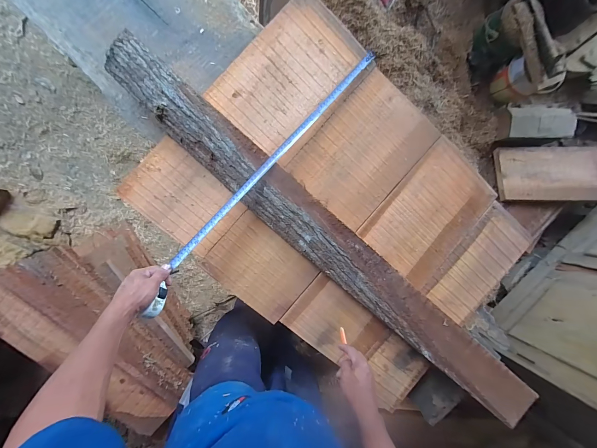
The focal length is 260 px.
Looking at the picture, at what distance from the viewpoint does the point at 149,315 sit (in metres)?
0.497

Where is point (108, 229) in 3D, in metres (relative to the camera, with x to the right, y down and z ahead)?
(-0.745, 0.023, 1.039)

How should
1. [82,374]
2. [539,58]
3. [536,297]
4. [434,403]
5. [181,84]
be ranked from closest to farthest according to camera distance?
1. [82,374]
2. [181,84]
3. [434,403]
4. [539,58]
5. [536,297]

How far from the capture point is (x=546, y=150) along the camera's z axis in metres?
1.151

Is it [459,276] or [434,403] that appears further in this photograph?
[434,403]

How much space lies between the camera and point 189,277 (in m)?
1.129

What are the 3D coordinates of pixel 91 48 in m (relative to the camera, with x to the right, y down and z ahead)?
(-0.471, -0.398, 0.602)

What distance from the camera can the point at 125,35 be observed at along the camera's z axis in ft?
1.777

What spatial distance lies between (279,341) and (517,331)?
912 millimetres

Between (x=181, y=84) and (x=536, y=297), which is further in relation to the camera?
(x=536, y=297)

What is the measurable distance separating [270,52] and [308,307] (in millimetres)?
619

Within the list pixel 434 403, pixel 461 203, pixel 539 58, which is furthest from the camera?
pixel 539 58

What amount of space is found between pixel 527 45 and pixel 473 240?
0.790 metres

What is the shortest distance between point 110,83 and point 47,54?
0.735m

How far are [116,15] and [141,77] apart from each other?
0.623 feet

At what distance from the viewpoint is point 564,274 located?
3.392 feet

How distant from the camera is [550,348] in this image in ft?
2.959

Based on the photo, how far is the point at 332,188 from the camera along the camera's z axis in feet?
2.175

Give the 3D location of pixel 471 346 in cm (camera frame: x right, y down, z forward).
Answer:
(46.4, 32.7, 70.8)

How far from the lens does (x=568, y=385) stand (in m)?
0.796

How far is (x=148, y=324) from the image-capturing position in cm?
96.5

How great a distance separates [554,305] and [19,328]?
1731mm

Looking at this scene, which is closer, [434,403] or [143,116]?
[143,116]
